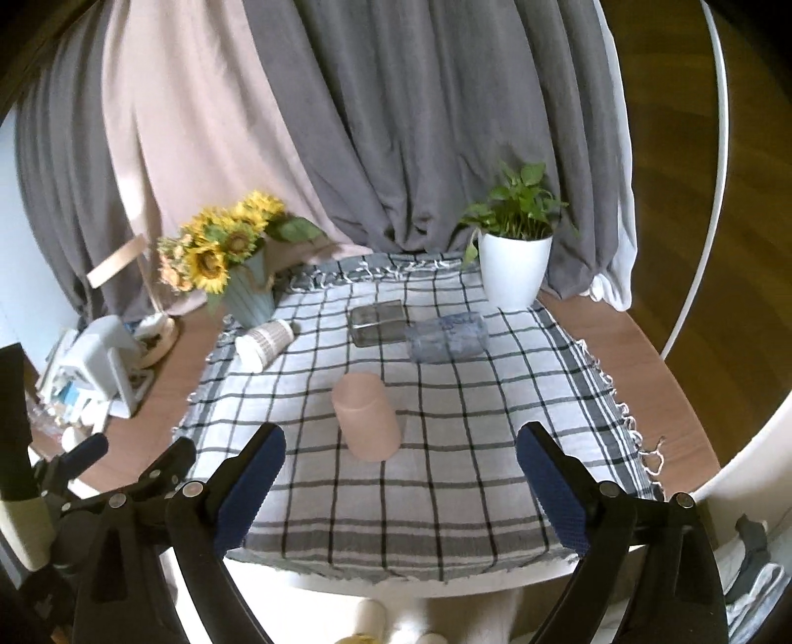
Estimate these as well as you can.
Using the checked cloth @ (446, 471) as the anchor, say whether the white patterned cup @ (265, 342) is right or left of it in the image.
left
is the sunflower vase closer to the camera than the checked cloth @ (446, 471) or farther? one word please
farther
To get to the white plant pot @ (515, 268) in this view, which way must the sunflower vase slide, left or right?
right
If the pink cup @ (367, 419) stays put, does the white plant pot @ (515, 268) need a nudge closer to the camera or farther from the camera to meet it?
closer
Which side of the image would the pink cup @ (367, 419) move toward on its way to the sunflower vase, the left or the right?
left
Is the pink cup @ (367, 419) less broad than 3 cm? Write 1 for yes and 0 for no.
0
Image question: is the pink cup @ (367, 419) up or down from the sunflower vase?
down
